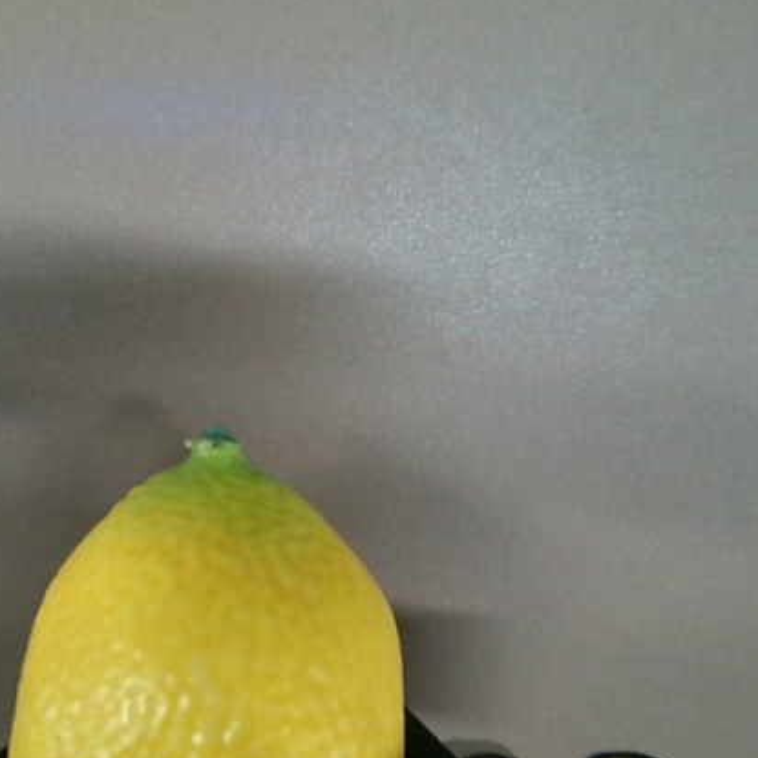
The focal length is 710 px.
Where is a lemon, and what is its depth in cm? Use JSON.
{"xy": [209, 722], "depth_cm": 8.6}
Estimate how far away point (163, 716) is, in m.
0.086
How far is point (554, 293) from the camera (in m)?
0.147
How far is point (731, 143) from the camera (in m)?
0.141
